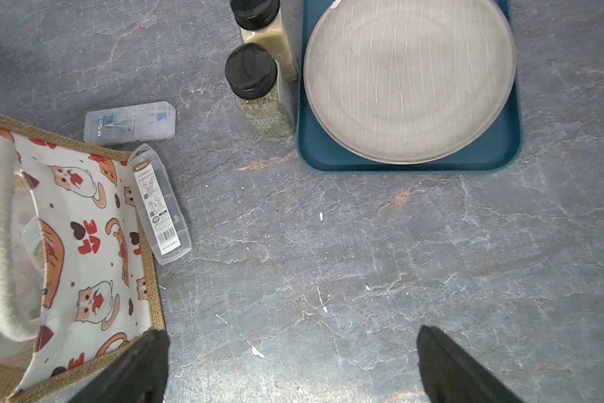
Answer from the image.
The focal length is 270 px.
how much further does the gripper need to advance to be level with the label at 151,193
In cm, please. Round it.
23 cm
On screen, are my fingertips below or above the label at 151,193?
Below
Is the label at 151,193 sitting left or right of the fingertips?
Left
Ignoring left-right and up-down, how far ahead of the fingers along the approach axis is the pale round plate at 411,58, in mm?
261 mm
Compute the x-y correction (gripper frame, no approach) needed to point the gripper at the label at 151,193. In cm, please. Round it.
Left by 17 cm; down by 7 cm
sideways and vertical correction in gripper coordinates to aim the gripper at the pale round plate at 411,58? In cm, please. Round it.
Right by 12 cm; up by 7 cm
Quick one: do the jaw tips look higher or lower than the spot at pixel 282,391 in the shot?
Higher
